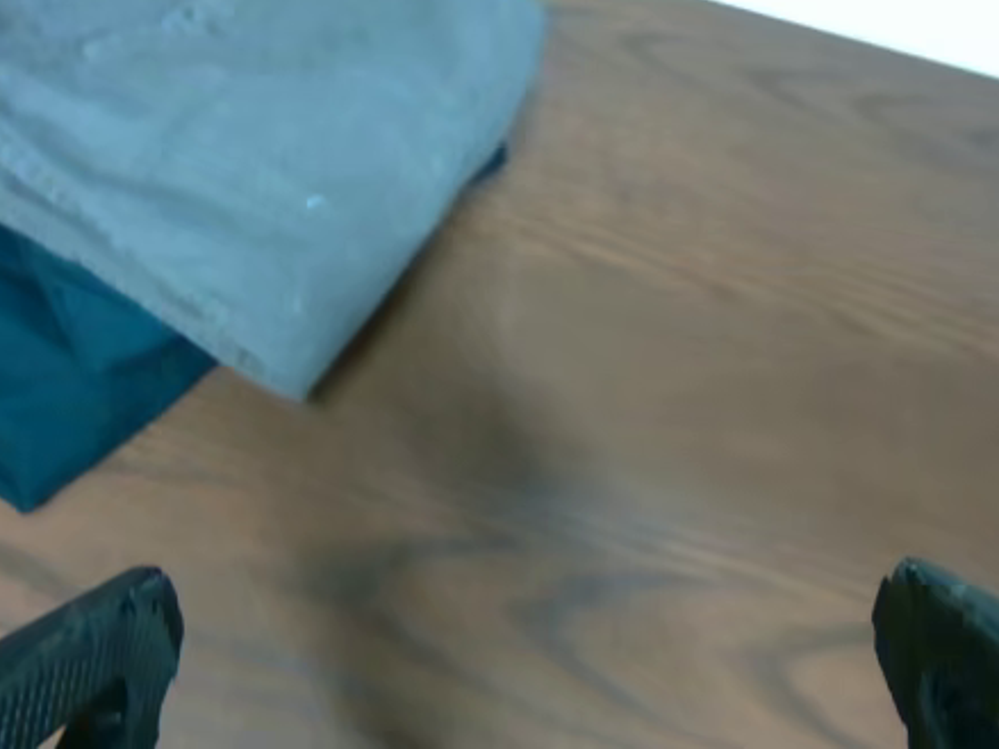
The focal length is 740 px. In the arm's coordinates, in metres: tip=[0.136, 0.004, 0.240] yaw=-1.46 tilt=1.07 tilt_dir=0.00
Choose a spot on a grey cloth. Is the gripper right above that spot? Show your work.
Grey cloth: pixel (219, 99)
Spot straight below the gripper: below the image
Gap right in the image ≈ -0.118 m
Gap up in the image ≈ 0.255 m
Image right, in the arm's axes = (cos(yaw), sin(yaw)) = (cos(-1.46), sin(-1.46)) = (0.111, -0.994)
Image up, in the arm's axes = (-sin(yaw), cos(yaw)) = (0.994, 0.111)
Move = gap right × image right + gap up × image up = -0.118 × (0.111, -0.994) + 0.255 × (0.994, 0.111) = (0.240, 0.146) m
Goal = tip + move = (0.136, 0.004) + (0.240, 0.146) = (0.376, 0.150) m
Distance to move = √(0.240² + 0.146²) = 0.281 m
Lined up (within 0.02 m)? 0.281 ≥ 0.02, so no
